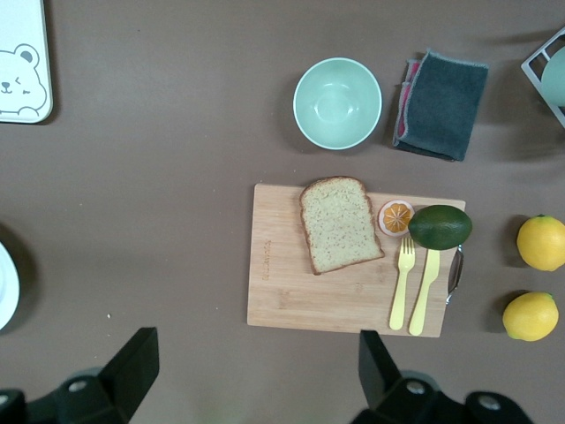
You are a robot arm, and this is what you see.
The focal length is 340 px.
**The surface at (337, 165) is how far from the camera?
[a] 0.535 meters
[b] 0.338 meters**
[a]

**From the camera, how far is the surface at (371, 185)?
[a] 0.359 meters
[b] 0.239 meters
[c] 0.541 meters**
[c]

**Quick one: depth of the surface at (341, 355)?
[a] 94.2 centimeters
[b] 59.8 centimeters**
[b]

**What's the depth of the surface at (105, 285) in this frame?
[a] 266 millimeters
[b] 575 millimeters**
[b]

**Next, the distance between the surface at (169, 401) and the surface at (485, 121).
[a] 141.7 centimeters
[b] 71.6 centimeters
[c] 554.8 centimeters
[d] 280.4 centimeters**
[b]

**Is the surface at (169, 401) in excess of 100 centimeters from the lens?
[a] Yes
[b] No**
[b]

